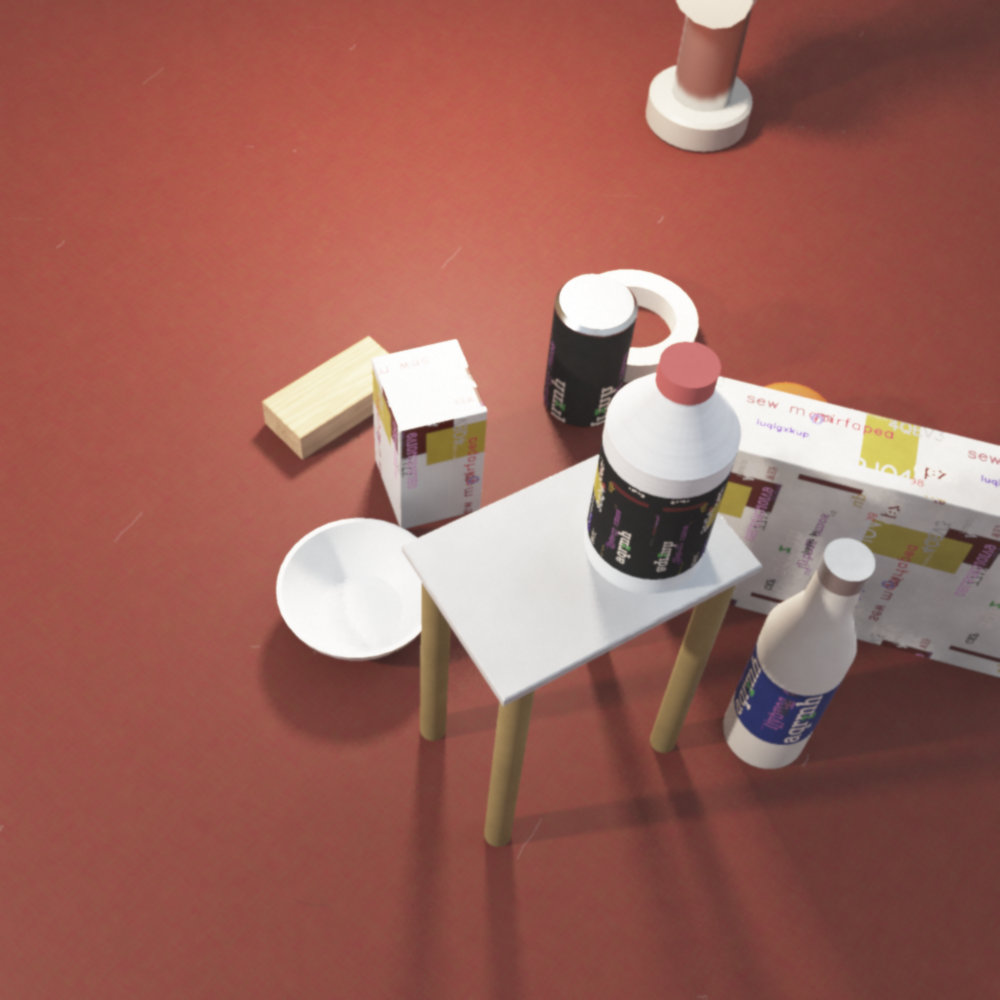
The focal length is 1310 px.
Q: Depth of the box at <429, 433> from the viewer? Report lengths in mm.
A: 952 mm.
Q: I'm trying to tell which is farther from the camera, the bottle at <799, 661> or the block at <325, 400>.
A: The block.
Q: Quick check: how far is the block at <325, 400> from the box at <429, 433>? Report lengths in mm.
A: 158 mm.
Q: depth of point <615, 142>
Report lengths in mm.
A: 1329 mm.
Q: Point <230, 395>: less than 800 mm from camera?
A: No.
